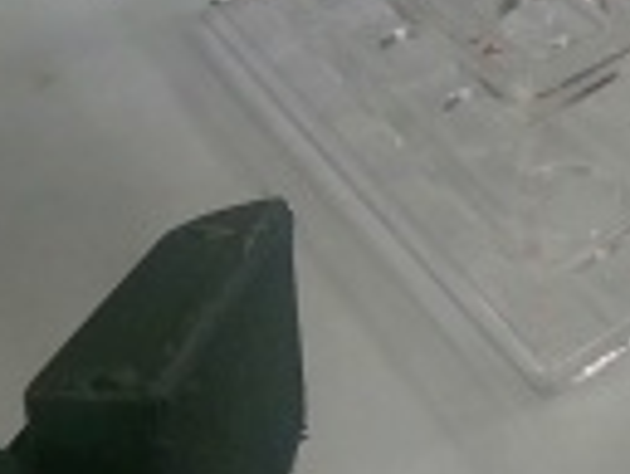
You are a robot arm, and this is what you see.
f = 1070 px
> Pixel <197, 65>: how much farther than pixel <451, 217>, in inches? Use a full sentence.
The camera's distance to pixel <197, 65> is greater than its distance to pixel <451, 217> by 2.1 inches.
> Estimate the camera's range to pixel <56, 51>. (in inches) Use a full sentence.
From where the picture was taken, pixel <56, 51> is about 11.5 inches away.
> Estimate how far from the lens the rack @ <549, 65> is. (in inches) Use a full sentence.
The distance from the camera to the rack @ <549, 65> comes out to 5.7 inches.
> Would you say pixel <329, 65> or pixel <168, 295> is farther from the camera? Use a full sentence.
Between pixel <329, 65> and pixel <168, 295>, the one lying at greater depth is pixel <329, 65>.
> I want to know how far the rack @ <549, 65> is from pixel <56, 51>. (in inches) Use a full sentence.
The estimated distance from pixel <56, 51> to the rack @ <549, 65> is 7.0 inches.
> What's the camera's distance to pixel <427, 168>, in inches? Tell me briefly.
The picture puts pixel <427, 168> at a depth of 9.0 inches.
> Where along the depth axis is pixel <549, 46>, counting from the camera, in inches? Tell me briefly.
The distance from the camera to pixel <549, 46> is 5.9 inches.
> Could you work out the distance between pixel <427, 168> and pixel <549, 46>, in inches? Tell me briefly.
distance from pixel <427, 168> to pixel <549, 46> is roughly 3.2 inches
